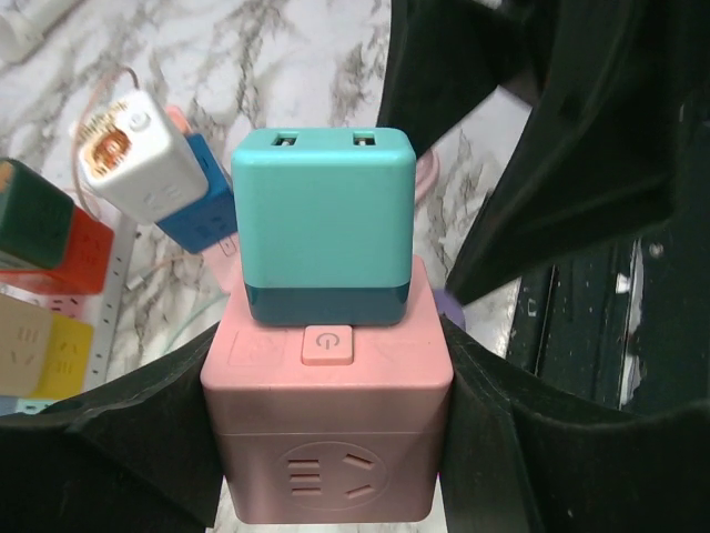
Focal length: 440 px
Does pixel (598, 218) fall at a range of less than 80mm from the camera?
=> No.
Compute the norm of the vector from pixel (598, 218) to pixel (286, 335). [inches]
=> 4.6in.
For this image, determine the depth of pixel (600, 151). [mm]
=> 134mm.
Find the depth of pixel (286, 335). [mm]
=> 108mm.
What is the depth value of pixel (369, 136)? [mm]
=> 103mm.
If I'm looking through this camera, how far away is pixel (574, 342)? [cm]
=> 35.2cm.
